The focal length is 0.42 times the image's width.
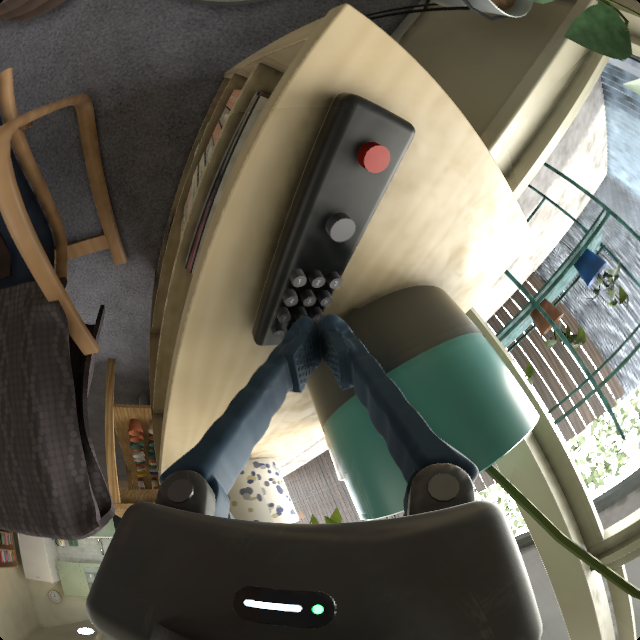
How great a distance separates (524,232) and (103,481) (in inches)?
34.61

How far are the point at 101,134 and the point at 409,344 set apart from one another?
97.4 cm

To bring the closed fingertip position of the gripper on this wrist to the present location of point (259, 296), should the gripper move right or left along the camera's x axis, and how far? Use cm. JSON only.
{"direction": "left", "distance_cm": 4.1}

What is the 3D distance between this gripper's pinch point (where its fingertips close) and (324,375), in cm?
6.5

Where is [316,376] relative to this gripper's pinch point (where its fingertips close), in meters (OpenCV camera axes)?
(-0.004, 0.040, 0.065)

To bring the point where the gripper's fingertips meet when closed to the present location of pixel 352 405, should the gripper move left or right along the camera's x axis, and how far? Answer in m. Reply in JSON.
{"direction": "right", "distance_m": 0.024}

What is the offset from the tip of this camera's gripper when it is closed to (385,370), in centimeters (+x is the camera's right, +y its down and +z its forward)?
(4.7, 2.6, 1.4)

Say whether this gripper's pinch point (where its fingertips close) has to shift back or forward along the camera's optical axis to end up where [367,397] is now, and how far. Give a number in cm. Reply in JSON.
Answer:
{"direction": "back", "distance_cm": 6.0}

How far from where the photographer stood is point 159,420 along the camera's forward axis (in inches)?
23.21

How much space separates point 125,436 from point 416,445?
1.854m

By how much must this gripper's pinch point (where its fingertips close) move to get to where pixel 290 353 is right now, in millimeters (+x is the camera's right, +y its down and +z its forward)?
(-15, 6, -40)

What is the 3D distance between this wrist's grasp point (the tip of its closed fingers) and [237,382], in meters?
0.122

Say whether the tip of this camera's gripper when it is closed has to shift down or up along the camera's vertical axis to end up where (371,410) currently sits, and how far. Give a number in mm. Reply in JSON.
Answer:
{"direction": "down", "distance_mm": 28}

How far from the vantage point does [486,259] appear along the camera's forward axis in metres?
0.254

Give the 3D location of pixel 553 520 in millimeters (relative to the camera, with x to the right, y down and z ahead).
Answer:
(340, 292, 209)

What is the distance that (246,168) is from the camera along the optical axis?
0.367 ft

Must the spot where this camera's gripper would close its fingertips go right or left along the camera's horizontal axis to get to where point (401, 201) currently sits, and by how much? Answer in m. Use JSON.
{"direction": "right", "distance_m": 0.053}

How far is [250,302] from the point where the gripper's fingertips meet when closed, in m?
0.053

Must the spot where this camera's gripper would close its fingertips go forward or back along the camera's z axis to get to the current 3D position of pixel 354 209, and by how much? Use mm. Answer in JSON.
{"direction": "back", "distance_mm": 44}

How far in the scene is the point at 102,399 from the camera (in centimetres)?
137.6
